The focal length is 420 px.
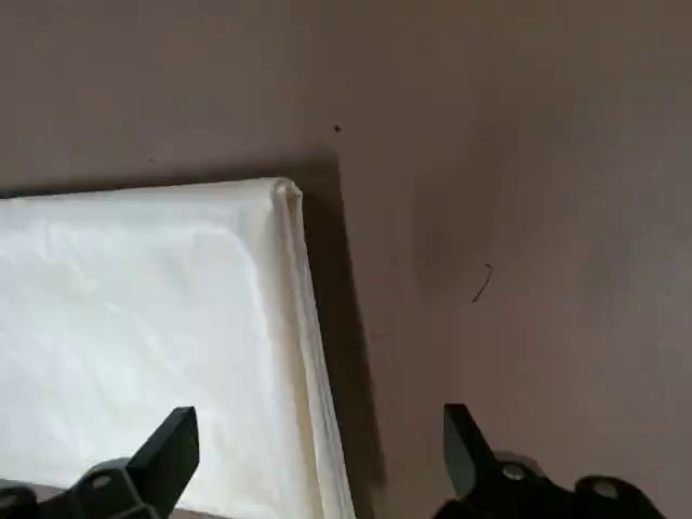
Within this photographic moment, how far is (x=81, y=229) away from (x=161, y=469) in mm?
164

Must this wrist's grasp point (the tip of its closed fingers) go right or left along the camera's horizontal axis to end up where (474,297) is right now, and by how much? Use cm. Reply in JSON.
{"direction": "right", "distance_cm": 6.8}

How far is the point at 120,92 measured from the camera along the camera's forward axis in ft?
0.683

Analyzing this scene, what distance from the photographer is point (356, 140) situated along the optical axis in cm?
18.5

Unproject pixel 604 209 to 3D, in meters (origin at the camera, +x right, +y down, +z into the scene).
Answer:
(0.104, -0.021, 0.168)

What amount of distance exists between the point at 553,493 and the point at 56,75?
274 millimetres

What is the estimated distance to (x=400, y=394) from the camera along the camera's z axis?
0.229 meters

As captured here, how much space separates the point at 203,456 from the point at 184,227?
164 millimetres

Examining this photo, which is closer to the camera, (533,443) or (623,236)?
(623,236)

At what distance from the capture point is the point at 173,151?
0.213m

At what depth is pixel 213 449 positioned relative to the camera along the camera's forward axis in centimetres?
26.8

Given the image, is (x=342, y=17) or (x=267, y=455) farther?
(x=267, y=455)

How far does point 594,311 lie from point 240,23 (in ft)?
0.656

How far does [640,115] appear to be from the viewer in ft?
0.503

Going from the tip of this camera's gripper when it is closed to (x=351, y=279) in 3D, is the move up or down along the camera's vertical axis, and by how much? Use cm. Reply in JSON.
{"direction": "up", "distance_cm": 4.5}

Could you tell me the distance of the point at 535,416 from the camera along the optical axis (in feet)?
0.693

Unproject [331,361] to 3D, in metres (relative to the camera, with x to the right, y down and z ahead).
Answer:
(-0.009, 0.056, 0.236)

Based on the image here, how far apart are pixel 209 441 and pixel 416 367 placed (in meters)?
0.146

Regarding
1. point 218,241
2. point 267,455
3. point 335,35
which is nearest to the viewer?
point 335,35

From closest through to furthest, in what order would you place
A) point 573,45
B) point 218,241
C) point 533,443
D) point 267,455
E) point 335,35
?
point 573,45 < point 335,35 < point 218,241 < point 533,443 < point 267,455

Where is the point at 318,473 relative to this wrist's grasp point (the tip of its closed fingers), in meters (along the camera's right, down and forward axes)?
(-0.008, 0.067, 0.084)

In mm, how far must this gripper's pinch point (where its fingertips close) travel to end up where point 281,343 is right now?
60

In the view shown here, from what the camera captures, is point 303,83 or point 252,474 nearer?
point 303,83

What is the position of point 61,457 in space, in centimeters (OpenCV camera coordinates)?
(-22.7, 15.6, 32.9)

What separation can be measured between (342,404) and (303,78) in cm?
17.7

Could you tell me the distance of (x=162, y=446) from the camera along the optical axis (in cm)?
11.7

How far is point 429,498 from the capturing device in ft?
0.827
